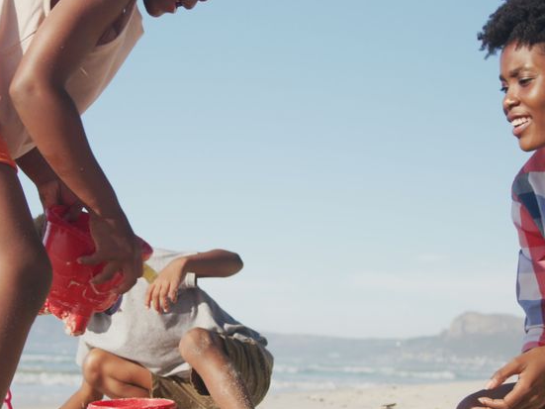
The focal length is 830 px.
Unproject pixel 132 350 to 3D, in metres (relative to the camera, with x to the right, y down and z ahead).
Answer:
(-0.60, 0.62, 3.51)

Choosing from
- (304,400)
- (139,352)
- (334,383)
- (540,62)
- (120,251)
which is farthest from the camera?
(334,383)

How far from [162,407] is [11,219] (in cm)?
101

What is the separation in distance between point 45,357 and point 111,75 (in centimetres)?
2325

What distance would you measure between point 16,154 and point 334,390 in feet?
28.6

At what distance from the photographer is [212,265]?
3.44 metres

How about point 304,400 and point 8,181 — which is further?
point 304,400

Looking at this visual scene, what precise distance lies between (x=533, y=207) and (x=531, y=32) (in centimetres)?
60

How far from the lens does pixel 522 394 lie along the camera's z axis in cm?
230

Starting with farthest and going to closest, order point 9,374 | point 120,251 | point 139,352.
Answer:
point 139,352, point 120,251, point 9,374

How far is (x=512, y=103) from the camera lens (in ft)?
8.90

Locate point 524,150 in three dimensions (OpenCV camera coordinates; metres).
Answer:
(0.82, -0.18, 2.75)

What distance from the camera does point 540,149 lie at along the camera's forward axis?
2929mm

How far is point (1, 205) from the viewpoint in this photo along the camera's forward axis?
171 centimetres

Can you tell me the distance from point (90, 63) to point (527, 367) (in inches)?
55.8

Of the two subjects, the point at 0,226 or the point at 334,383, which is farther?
the point at 334,383

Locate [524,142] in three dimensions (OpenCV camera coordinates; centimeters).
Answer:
(81, -20, 270)

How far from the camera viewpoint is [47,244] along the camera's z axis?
232 cm

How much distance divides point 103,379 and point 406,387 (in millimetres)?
6348

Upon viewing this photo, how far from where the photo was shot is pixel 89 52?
6.35 feet

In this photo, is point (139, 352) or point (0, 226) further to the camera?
point (139, 352)

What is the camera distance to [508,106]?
2728 mm

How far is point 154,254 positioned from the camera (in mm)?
3723
